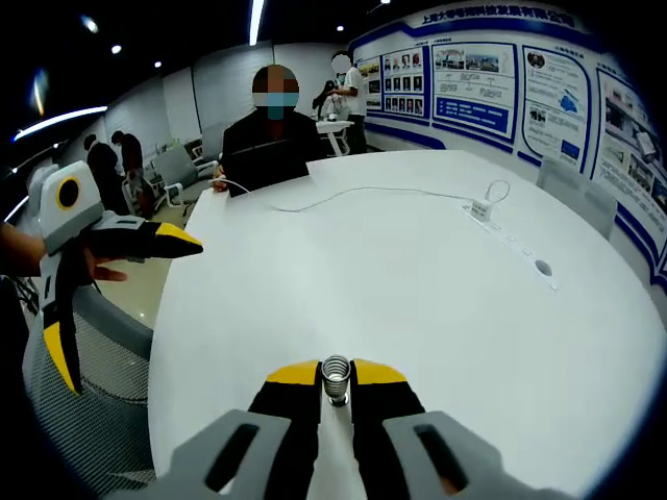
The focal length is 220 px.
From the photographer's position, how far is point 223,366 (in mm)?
185

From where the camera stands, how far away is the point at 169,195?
161.6 centimetres

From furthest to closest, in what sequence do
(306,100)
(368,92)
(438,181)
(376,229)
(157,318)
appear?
1. (306,100)
2. (368,92)
3. (438,181)
4. (376,229)
5. (157,318)

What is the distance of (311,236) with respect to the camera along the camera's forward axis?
0.350 m

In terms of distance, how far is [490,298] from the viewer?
227 mm

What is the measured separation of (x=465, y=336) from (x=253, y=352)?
222 millimetres

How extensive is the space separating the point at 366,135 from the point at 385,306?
4.521 meters

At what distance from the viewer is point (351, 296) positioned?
0.251m

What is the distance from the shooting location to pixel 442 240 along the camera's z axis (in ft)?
1.063

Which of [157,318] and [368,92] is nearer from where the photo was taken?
[157,318]

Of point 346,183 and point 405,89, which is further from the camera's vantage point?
point 405,89

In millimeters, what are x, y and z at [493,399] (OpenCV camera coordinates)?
(147, 133, 135)

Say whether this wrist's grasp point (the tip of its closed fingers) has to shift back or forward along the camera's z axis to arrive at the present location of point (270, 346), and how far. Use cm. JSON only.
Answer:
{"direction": "forward", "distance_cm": 7.9}

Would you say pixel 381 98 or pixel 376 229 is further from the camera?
pixel 381 98

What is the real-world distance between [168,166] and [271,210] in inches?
83.58

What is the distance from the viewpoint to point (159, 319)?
8.92 inches

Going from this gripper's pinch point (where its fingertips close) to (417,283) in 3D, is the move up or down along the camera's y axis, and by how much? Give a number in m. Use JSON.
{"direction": "up", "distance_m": 0.030}

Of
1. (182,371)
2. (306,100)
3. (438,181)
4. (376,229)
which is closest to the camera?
(182,371)

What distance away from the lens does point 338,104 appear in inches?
83.14

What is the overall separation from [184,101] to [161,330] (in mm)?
4877

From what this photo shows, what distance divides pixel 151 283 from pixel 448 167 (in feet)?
7.178

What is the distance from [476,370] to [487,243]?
0.767ft

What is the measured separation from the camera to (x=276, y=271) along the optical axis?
29.2 centimetres

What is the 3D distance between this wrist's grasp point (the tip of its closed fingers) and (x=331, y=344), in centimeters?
8.4

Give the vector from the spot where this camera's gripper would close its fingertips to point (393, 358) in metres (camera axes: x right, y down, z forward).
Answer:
(0.049, 0.033, 0.063)

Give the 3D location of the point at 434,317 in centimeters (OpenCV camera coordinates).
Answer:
(10.6, 6.5, 21.9)

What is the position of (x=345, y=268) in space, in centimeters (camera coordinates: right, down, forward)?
(1.1, 1.3, 28.9)
